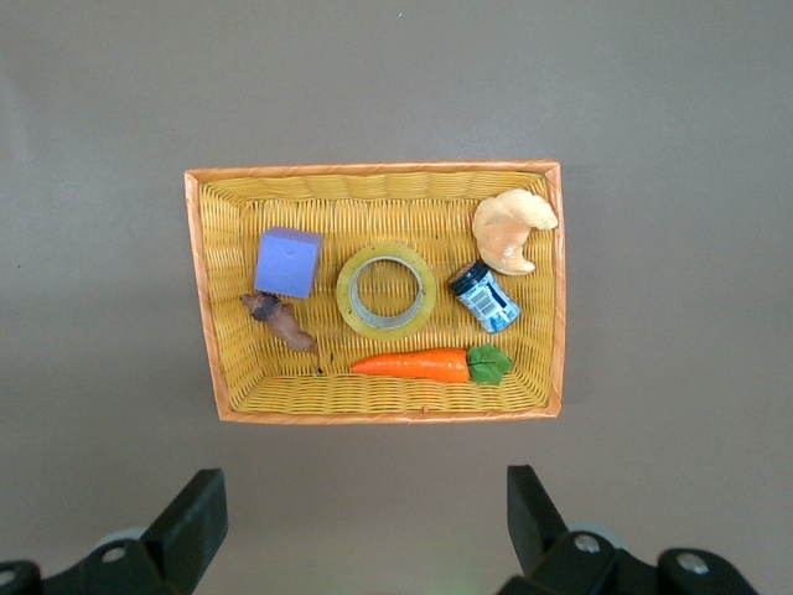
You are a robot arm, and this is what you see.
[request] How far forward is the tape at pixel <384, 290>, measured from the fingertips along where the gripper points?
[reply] 42.4 centimeters
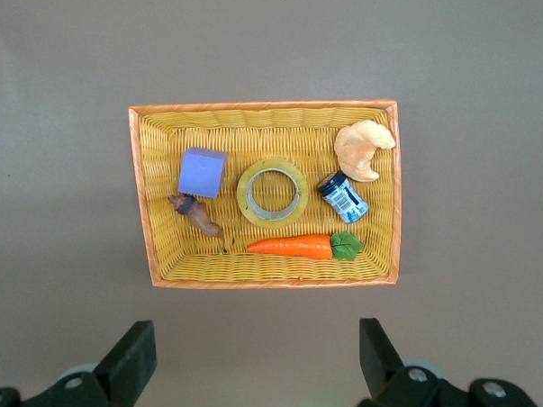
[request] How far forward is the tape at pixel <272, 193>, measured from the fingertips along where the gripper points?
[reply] 43.0 centimeters
